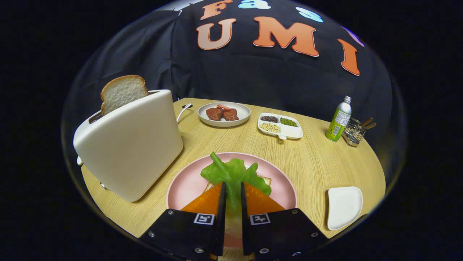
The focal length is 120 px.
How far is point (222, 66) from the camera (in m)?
0.654
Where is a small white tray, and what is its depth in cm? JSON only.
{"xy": [291, 132], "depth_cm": 38.3}
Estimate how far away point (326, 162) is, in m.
0.264
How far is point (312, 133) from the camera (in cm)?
41.2
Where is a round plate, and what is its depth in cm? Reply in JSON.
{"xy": [243, 111], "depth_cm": 51.5}
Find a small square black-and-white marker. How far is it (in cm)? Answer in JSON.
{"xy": [204, 218], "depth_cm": 6.0}
